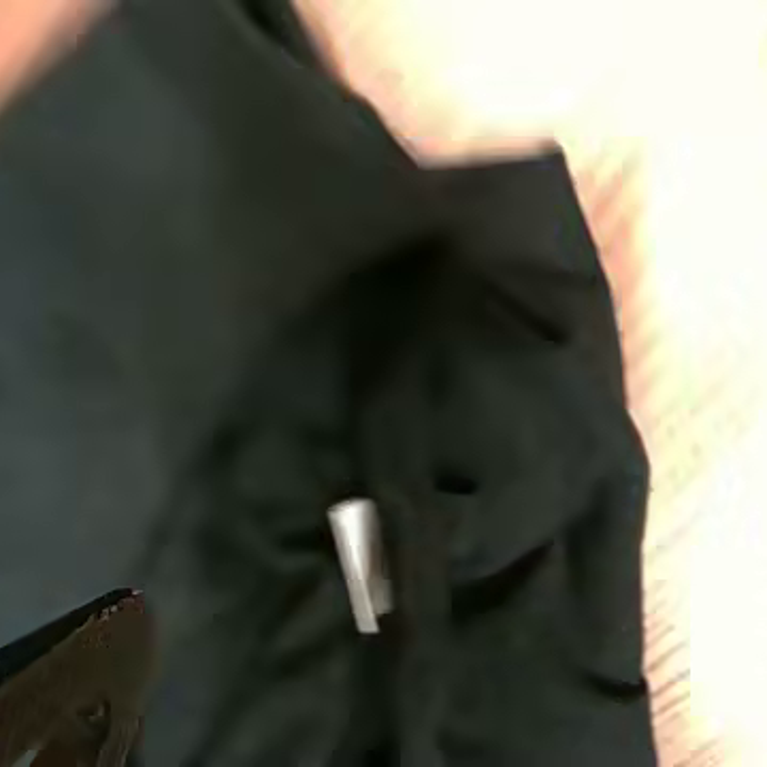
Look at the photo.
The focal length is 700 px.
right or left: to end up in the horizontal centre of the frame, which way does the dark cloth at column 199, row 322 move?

right

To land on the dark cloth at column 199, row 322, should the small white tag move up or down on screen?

up

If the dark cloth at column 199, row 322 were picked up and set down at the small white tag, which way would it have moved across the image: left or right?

right

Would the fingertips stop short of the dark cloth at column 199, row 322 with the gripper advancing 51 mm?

yes

